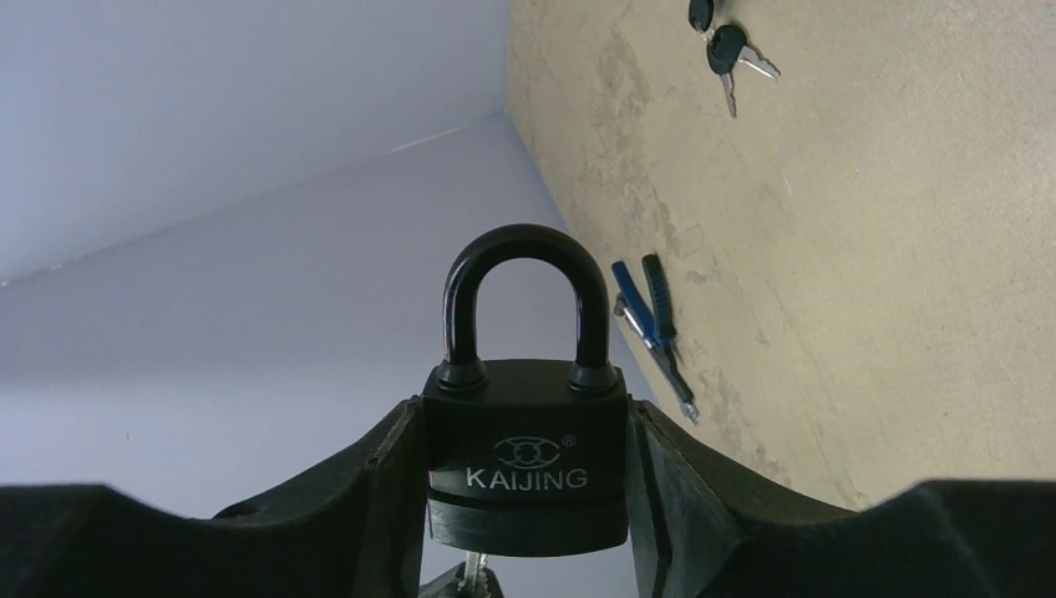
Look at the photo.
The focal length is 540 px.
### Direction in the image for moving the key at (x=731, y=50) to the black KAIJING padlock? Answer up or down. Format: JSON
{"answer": "down"}

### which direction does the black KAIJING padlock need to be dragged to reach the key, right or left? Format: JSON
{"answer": "right"}

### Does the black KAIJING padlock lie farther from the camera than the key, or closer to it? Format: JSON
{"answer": "closer"}

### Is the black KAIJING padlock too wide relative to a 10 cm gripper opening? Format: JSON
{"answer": false}

